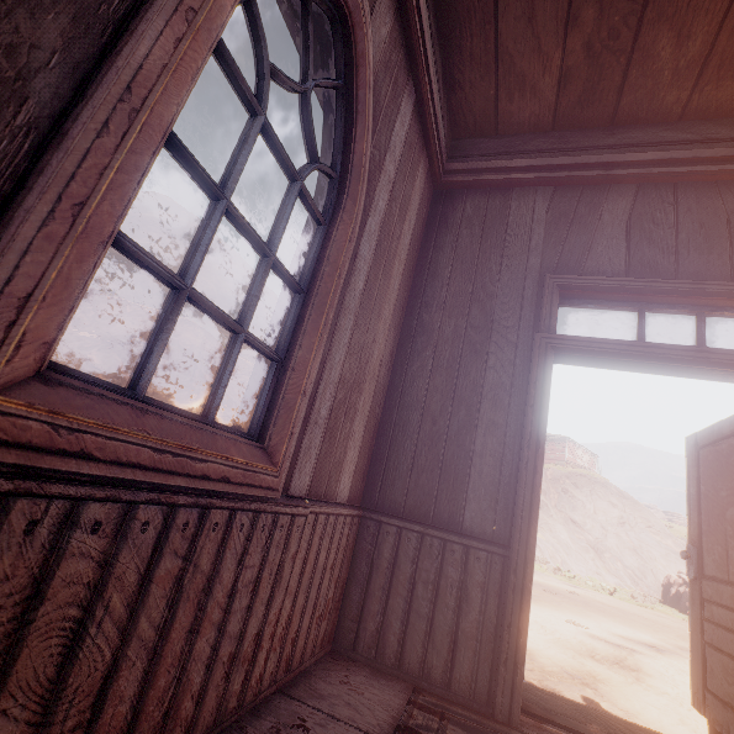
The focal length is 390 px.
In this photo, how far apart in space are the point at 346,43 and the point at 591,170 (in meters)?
2.35

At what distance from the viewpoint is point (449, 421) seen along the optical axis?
2.87 metres

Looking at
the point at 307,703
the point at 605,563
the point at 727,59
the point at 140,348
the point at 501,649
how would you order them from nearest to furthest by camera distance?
the point at 307,703
the point at 501,649
the point at 727,59
the point at 605,563
the point at 140,348

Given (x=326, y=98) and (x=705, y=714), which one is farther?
(x=705, y=714)

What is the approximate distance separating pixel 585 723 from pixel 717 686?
1.47 meters

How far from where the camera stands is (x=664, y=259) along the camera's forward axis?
9.27ft

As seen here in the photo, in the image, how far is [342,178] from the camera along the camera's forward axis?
6.39ft

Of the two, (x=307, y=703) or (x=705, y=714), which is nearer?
(x=307, y=703)

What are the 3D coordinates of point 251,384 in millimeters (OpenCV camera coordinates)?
(-493, 71, 1690)

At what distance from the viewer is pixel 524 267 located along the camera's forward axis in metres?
3.13

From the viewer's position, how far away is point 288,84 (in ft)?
4.89

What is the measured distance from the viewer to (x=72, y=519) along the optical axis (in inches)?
35.8

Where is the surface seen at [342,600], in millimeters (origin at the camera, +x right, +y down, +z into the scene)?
(-159, 1522, 2630)

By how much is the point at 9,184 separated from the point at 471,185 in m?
3.48

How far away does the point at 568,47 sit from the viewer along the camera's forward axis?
2.84 metres

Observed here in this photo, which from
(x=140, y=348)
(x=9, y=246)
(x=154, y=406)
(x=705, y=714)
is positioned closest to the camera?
(x=9, y=246)

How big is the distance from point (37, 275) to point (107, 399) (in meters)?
0.31

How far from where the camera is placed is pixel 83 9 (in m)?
0.82

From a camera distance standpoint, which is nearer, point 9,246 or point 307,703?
point 9,246

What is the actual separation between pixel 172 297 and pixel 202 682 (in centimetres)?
133

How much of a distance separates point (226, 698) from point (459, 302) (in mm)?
2749

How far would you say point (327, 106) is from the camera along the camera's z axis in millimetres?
1951

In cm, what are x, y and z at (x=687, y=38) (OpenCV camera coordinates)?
(220, -225, 262)
